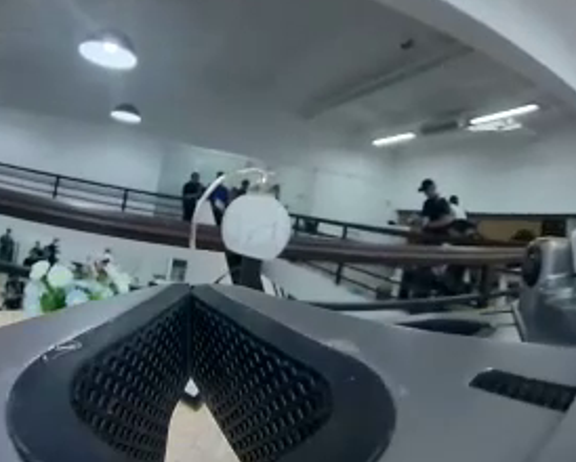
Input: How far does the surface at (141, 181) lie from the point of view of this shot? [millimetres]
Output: Around 5320 mm
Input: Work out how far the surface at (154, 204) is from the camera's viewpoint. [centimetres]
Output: Around 559.9 cm
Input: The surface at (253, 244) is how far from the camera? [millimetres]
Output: Around 585 mm
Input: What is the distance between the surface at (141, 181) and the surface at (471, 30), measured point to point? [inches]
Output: Around 208.2 in
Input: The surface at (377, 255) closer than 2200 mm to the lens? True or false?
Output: True
